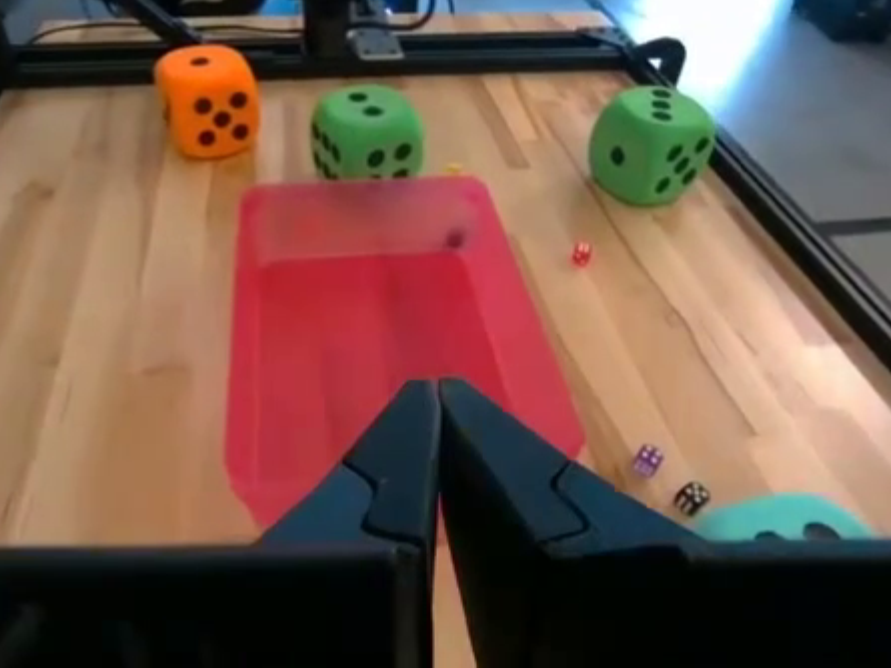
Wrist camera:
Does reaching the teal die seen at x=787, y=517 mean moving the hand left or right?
right
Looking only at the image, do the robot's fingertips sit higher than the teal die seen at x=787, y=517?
yes
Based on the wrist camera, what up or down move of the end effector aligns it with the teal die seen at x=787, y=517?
down: 13.7 centimetres
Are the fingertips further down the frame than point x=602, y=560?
no
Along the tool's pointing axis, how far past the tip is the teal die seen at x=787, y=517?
14.5 centimetres
